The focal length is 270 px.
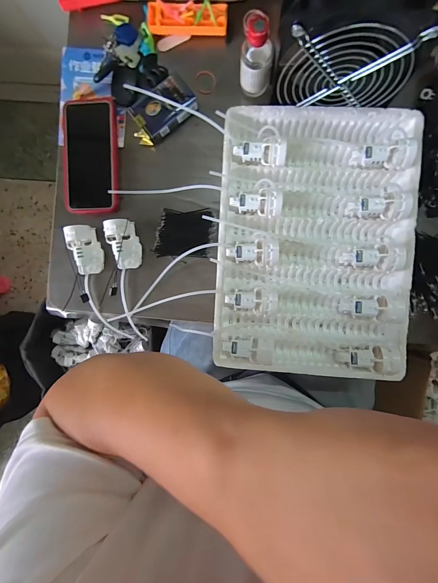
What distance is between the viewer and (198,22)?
0.383m

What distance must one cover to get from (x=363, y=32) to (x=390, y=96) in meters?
0.098

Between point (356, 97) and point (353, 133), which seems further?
point (353, 133)

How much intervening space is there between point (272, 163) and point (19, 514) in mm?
406

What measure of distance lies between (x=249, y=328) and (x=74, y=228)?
0.279 m

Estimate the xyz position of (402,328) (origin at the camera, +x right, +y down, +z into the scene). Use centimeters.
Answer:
(23.5, 4.7, 34.4)

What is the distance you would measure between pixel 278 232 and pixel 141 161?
0.232 meters

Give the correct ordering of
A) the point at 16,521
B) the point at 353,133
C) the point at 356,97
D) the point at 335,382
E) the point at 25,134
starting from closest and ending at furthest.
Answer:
the point at 16,521
the point at 356,97
the point at 353,133
the point at 335,382
the point at 25,134

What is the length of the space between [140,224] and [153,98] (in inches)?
6.84

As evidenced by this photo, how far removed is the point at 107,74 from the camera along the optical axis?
38.6 cm

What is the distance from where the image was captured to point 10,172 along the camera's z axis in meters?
1.211

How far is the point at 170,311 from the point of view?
1.346 ft

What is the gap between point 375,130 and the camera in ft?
1.194

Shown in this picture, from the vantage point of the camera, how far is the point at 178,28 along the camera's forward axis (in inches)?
15.17

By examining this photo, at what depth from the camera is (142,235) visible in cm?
39.9

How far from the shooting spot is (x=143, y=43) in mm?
386

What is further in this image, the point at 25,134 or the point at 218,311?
the point at 25,134

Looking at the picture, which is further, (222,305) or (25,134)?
(25,134)

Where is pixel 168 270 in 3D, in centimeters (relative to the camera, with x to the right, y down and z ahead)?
(-7.3, -3.1, 38.8)

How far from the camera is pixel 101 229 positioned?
0.380 m

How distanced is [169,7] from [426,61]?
359mm

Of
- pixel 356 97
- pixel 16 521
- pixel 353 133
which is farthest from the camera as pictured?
pixel 353 133

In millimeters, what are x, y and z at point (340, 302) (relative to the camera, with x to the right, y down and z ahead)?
(170, 15, 378)
